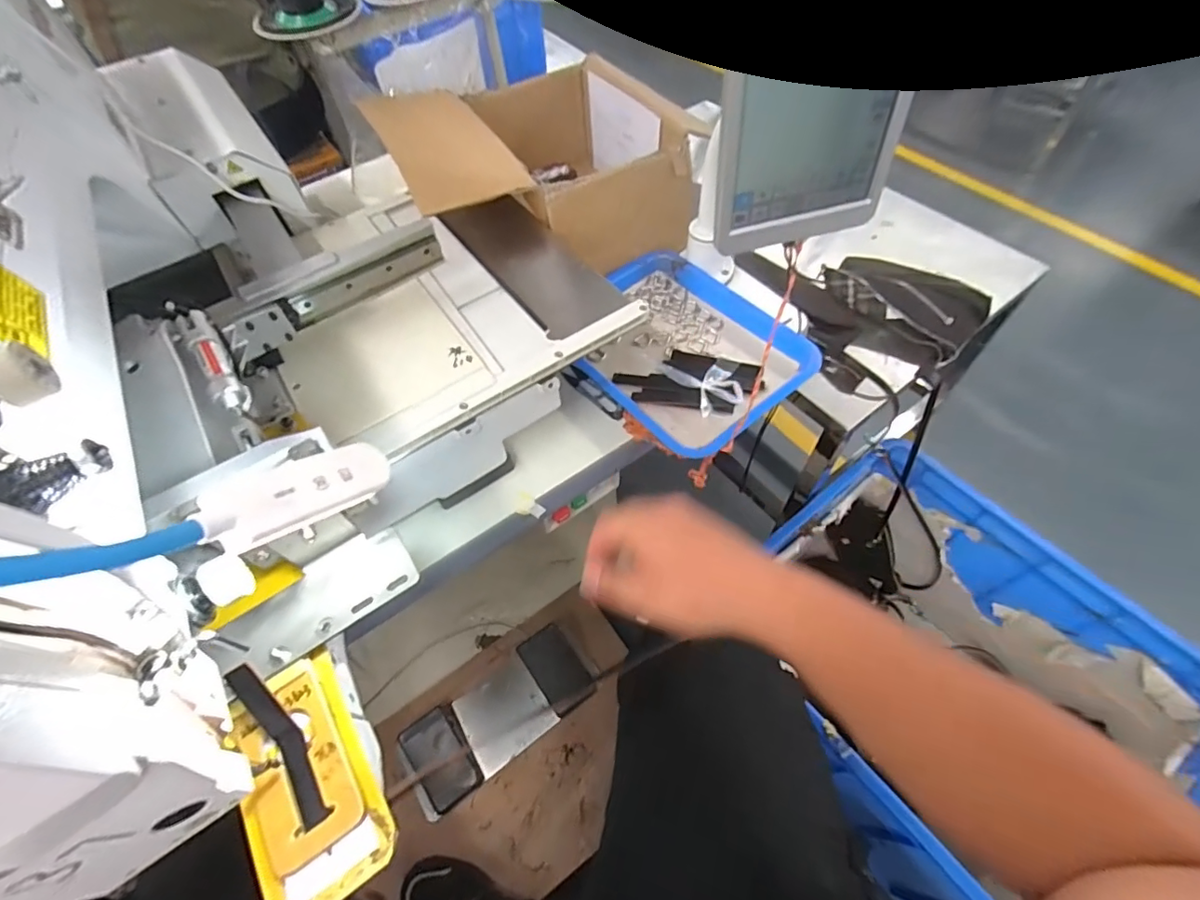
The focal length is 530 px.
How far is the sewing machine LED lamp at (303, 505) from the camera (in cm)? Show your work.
Opposite edges: (203, 534), (386, 457)
Physical size ≈ 8.1 cm
Apparent size = √((386 − 203)² + (534 − 457)²) = 199 px
Distance = focal length × physical size ÷ apparent size = 530 × 8.1 ÷ 199 = 21.6 cm
